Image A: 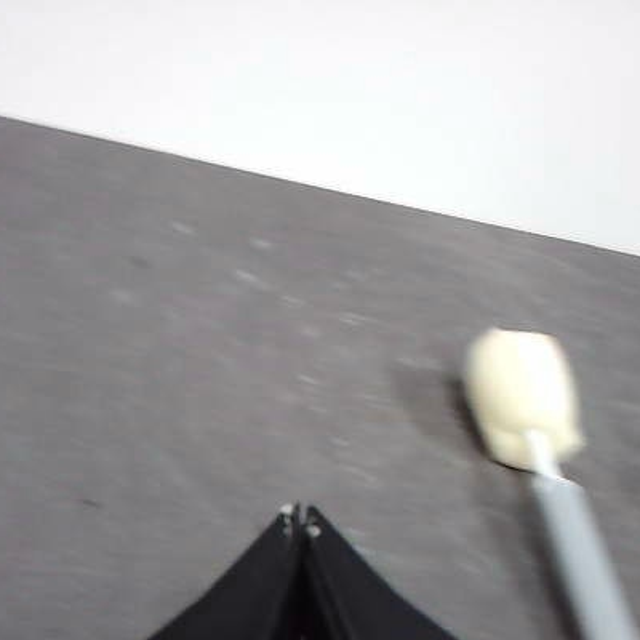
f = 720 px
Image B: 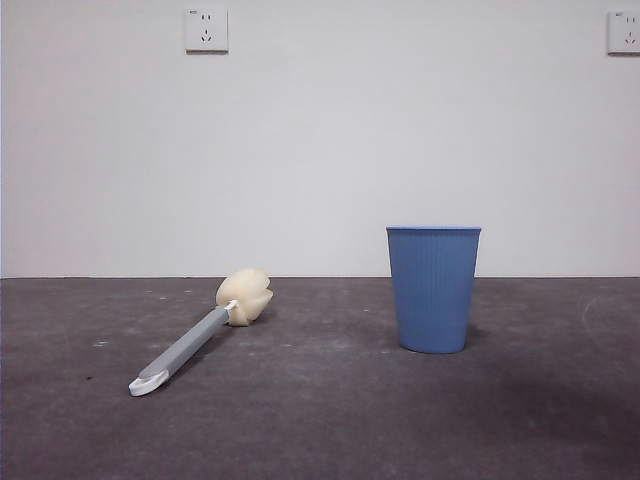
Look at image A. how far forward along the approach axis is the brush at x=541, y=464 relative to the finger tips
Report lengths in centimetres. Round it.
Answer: 23 cm
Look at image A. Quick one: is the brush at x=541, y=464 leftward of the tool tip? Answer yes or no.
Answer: No
